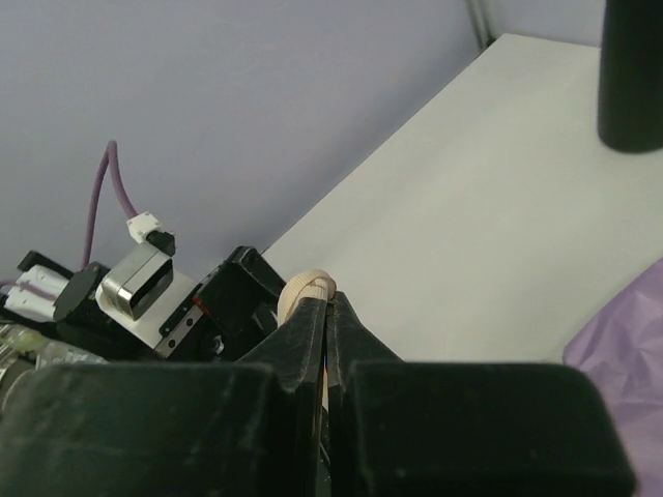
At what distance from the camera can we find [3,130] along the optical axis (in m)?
0.574

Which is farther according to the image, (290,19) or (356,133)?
(356,133)

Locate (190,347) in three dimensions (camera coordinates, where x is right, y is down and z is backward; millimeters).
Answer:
(-107, 74, -302)

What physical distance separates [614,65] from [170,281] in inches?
20.47

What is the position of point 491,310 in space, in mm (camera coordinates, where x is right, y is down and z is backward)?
(197, 77, -502)

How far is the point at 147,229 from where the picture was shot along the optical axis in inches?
11.41

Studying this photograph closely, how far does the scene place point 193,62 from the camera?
63.5cm

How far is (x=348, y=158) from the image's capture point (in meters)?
0.864

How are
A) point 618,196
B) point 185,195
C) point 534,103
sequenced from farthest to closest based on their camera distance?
1. point 185,195
2. point 534,103
3. point 618,196

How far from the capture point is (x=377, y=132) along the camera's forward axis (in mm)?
863

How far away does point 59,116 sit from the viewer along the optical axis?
59.4 centimetres

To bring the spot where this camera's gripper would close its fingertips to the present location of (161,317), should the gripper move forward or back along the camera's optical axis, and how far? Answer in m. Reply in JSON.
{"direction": "forward", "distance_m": 0.142}

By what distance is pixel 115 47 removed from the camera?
0.579 m

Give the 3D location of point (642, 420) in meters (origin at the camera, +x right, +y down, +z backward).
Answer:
(0.245, 0.137, -0.318)

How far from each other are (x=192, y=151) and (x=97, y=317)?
0.460 m

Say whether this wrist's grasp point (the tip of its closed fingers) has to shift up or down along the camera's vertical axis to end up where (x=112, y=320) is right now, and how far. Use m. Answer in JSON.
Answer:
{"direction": "down", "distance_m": 0.039}

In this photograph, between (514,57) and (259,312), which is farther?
(514,57)

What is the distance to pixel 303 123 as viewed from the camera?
77.6cm

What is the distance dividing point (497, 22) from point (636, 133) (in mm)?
429

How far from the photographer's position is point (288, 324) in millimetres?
104

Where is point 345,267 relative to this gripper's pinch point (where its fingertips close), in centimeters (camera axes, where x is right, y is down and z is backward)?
(2.3, 1.5, -52.5)

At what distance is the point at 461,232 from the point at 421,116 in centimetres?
30.5

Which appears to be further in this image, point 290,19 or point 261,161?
point 261,161

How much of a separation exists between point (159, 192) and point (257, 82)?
0.260m

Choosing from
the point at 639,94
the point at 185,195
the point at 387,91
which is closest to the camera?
the point at 639,94

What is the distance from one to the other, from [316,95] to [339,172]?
0.175m

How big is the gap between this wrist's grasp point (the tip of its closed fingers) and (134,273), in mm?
170
